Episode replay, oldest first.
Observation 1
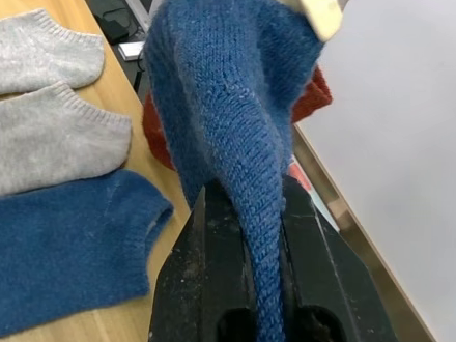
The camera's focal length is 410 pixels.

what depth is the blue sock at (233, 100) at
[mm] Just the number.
83
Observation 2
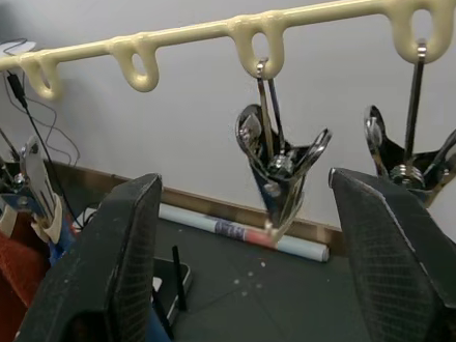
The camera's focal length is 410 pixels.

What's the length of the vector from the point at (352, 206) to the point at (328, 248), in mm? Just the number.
1133
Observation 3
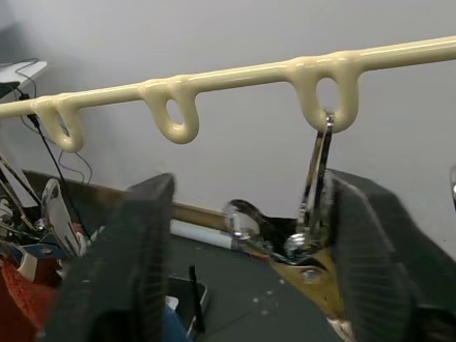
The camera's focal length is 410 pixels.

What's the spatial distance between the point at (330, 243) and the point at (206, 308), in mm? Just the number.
998
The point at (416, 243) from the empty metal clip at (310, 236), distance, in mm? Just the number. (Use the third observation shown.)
32
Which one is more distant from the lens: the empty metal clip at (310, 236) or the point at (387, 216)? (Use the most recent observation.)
empty metal clip at (310, 236)
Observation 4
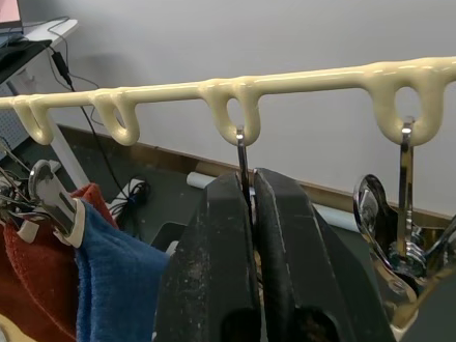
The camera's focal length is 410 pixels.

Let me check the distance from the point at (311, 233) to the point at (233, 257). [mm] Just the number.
15
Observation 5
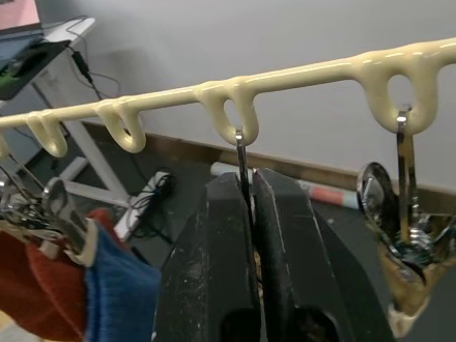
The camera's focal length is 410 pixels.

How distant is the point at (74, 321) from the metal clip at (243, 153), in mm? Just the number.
149
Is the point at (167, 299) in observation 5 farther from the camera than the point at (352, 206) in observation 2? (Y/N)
N.
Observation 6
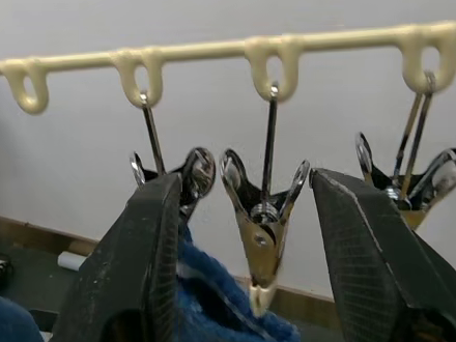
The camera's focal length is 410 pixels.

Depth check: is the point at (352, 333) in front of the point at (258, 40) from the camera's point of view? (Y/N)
Y.
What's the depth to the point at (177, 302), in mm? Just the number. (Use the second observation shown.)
1025
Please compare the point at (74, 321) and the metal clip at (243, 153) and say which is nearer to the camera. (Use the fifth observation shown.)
metal clip at (243, 153)
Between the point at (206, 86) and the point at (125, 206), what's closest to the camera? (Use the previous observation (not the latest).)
point at (206, 86)
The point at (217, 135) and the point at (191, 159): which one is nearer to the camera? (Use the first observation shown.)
point at (217, 135)
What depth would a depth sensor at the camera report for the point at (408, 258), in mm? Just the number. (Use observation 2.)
69
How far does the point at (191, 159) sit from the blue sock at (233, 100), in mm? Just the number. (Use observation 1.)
31
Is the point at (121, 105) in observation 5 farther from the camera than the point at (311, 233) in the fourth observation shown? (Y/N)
Y.
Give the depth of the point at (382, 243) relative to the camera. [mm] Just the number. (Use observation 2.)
78
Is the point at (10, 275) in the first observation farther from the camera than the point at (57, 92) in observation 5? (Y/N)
N.
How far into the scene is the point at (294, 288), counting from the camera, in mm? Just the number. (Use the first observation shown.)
64
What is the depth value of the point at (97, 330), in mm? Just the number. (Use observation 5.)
192
